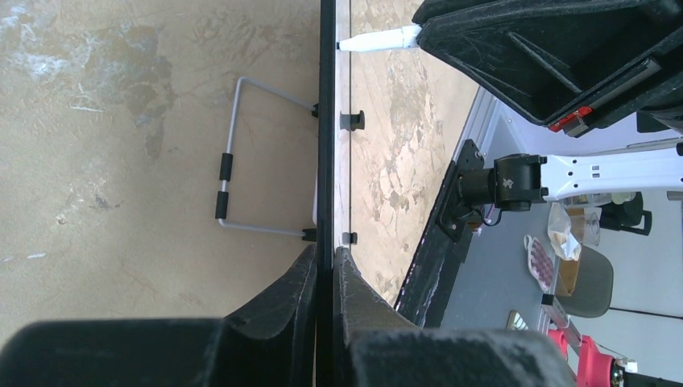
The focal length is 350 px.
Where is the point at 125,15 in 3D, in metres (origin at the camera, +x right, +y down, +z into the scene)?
(-0.186, -0.152, 0.287)

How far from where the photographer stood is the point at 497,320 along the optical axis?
706mm

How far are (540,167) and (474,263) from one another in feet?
0.756

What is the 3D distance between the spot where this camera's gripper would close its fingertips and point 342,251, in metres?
0.019

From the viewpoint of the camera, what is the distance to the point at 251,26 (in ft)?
1.211

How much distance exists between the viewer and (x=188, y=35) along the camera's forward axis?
1.056 ft

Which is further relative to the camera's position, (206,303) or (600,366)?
(600,366)

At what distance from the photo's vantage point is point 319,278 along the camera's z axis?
0.114 m

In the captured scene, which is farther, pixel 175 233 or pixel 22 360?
pixel 175 233

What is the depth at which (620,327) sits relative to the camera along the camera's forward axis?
2.301 meters

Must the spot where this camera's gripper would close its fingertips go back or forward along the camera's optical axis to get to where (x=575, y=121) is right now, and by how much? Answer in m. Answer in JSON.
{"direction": "forward", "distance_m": 0.020}

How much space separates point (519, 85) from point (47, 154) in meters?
0.313

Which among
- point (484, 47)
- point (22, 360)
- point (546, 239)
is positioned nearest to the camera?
point (22, 360)

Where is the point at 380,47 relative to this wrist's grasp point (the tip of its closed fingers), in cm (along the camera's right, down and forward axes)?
(2.3, -9.2, 0.9)

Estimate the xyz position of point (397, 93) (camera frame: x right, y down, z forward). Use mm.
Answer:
(78, -159, 537)

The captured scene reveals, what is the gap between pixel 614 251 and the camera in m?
2.498

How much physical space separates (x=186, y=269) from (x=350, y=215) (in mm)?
206

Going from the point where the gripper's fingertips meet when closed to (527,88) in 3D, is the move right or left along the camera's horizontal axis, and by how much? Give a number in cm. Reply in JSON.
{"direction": "right", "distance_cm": 9.5}

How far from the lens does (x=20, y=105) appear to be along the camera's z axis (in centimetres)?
24.0

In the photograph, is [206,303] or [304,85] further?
[304,85]

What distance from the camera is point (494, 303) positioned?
703 millimetres

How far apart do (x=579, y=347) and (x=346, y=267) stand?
1.179m

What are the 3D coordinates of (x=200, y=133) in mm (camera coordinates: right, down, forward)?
(-138, -59, 325)

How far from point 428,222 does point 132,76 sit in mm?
445

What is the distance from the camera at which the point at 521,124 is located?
0.822 metres

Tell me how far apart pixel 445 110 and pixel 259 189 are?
41.1 cm

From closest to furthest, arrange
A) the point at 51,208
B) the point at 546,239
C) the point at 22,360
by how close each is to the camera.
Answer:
1. the point at 22,360
2. the point at 51,208
3. the point at 546,239
